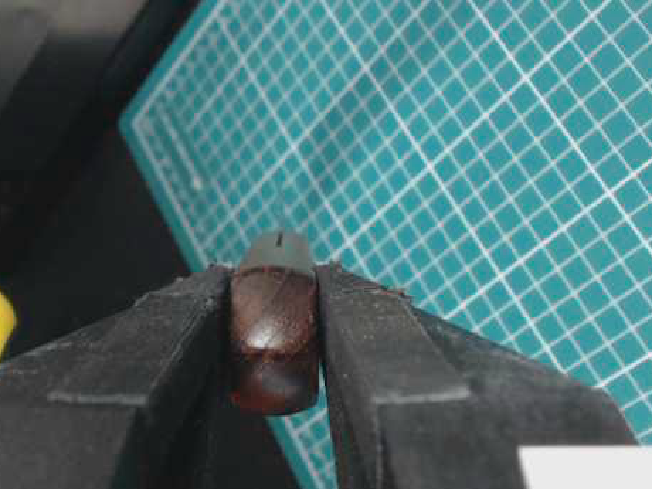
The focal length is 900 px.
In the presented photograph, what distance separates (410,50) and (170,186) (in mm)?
151

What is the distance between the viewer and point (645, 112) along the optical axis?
28.7 cm

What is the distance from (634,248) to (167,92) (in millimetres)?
238

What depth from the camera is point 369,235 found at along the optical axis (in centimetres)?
36.2

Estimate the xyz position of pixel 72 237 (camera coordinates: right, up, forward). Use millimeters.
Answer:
(-142, 4, 502)

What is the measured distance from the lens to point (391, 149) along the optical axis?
351 mm

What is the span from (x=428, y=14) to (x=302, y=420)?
17.9 centimetres

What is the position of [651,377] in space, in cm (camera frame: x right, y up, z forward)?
(10.4, -4.3, 29.2)

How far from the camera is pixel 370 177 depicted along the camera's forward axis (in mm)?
359

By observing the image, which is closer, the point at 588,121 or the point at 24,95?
the point at 588,121

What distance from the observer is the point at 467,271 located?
1.094ft

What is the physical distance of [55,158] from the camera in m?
0.481

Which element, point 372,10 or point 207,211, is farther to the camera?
point 207,211

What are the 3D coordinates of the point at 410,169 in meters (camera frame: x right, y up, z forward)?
(0.032, 0.029, 0.346)

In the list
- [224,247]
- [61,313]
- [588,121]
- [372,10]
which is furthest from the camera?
[61,313]

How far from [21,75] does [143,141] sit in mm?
86

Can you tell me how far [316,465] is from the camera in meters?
0.391

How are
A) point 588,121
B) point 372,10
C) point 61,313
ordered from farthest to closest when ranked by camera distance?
point 61,313 > point 372,10 > point 588,121

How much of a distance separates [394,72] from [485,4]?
4.5 centimetres

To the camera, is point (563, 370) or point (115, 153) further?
point (115, 153)

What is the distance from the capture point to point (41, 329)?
1.737ft

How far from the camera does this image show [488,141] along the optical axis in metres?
0.324

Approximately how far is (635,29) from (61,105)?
0.292m
